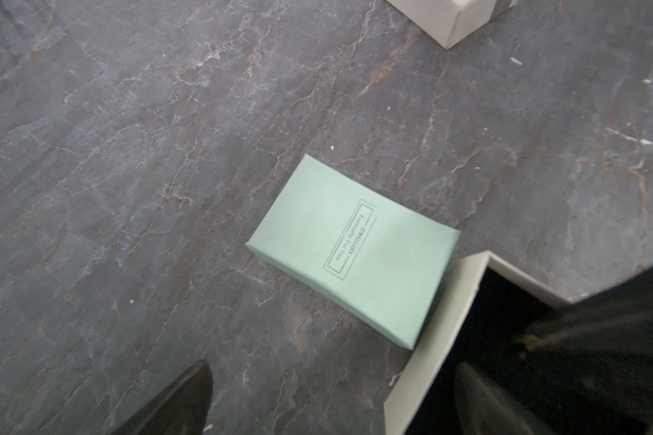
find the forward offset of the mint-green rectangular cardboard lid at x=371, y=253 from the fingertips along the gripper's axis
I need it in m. 0.028
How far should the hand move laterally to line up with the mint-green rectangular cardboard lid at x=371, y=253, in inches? right 0.6
